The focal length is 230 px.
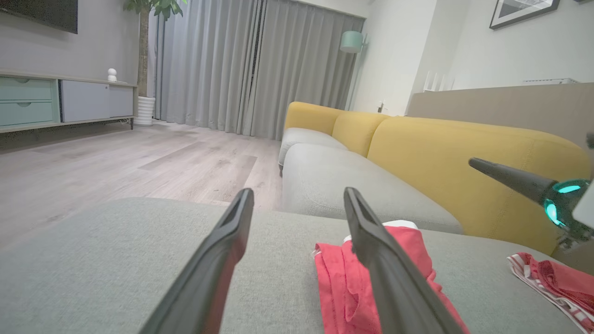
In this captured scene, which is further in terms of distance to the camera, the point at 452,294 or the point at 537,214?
the point at 537,214

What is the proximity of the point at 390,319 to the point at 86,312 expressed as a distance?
27.5 cm

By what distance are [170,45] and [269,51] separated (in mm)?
1428

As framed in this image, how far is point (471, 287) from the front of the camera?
0.33m

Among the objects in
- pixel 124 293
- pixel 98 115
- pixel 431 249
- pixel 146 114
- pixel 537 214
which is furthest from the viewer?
pixel 146 114

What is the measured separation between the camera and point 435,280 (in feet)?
1.07

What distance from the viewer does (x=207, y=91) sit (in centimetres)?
344.1

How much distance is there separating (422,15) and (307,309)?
2.38 meters

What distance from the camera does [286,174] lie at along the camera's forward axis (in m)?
1.27

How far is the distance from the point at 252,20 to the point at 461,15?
264.2cm

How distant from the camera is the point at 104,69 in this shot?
2.29 metres

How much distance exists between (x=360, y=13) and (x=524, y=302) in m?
3.96

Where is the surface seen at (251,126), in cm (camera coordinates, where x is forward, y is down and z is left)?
(362.5, -81.3, 72.8)

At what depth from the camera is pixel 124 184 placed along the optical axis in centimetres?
123.8

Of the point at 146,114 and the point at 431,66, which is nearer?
the point at 431,66

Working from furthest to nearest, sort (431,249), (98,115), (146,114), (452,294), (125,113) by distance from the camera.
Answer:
(146,114), (125,113), (98,115), (431,249), (452,294)

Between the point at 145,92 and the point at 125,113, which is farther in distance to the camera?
the point at 145,92

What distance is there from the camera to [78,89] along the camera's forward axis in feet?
5.55

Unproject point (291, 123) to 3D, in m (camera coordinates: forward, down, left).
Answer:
(2.897, -0.691, 0.073)

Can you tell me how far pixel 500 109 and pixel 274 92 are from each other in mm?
2977

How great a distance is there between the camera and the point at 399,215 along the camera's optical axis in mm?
685

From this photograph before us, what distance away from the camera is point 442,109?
4.747ft

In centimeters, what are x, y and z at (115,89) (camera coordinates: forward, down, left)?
(210.7, -83.9, 173.8)
